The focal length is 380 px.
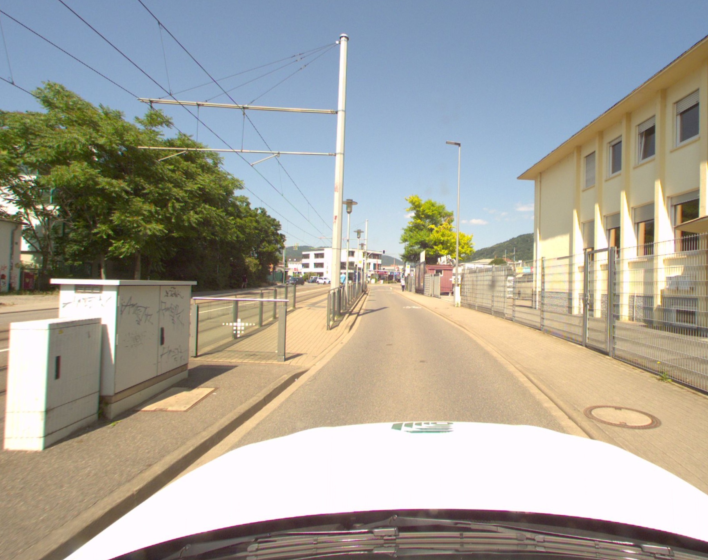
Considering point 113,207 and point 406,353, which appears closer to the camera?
point 406,353

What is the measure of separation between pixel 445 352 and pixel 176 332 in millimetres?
4916

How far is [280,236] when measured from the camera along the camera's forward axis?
6176 centimetres

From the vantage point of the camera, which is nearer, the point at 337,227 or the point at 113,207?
the point at 337,227

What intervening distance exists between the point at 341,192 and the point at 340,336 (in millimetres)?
5710

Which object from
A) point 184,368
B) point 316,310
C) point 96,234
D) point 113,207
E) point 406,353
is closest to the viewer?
point 184,368

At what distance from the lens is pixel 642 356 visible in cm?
563

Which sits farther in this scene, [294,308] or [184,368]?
[294,308]

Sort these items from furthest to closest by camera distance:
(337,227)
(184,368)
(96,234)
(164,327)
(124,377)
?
(96,234)
(337,227)
(184,368)
(164,327)
(124,377)

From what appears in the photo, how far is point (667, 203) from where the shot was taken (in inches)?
388

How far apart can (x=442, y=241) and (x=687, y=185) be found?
133 feet

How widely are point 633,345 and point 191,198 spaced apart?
2607 cm

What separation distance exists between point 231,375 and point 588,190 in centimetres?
1476

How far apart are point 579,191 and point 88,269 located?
34935 millimetres

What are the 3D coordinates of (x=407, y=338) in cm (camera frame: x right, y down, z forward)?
(141, 149, 957)

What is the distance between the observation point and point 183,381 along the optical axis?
548cm

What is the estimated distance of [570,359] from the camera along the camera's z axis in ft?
21.4

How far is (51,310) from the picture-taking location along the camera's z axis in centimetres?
1781

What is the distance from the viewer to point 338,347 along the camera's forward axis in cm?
873

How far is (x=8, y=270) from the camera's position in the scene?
26073mm

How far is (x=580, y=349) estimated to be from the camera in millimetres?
7320

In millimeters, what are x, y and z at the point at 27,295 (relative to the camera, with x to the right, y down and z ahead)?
(-18319, 892, 25409)

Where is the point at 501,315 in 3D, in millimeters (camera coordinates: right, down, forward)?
(5813, 1352, 14013)
